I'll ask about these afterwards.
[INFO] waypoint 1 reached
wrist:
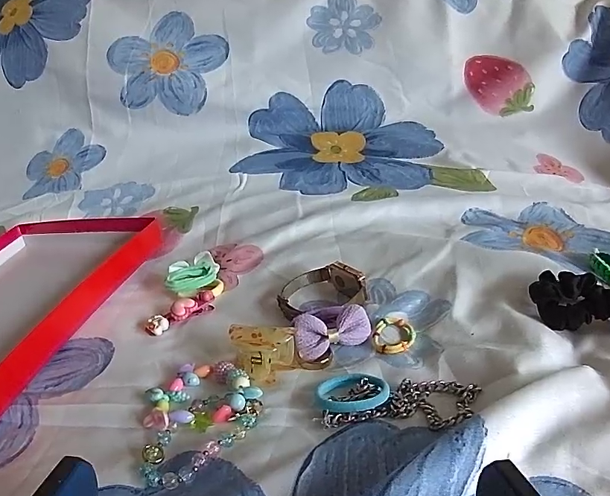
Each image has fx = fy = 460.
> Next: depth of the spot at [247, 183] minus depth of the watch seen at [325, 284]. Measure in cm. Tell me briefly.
My estimate is 20.8 centimeters.
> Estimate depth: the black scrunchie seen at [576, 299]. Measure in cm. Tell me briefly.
It's 29.1 centimeters away.
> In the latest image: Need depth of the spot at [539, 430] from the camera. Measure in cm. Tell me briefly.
Approximately 18.5 centimeters.
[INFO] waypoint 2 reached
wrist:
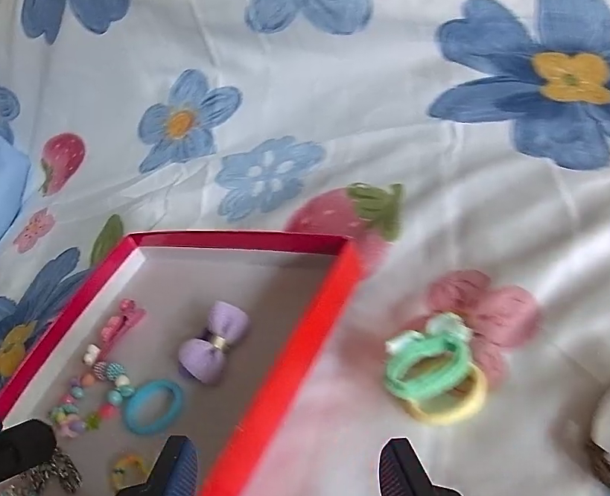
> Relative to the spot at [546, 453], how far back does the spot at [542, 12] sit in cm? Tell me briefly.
Around 22.1 centimeters deeper.
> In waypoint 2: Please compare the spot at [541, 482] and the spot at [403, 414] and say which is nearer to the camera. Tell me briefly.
Pretty sure it's the spot at [541, 482].
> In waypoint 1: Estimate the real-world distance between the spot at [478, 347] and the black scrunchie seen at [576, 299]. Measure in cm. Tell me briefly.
That's roughly 9.8 centimeters.
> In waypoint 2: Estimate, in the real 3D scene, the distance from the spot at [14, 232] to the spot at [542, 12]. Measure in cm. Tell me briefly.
Looks like 73.0 centimeters.
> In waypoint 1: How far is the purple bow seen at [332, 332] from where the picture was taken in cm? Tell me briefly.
Around 28.3 centimeters.
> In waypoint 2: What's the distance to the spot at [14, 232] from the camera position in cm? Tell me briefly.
I'd say 58.4 centimeters.
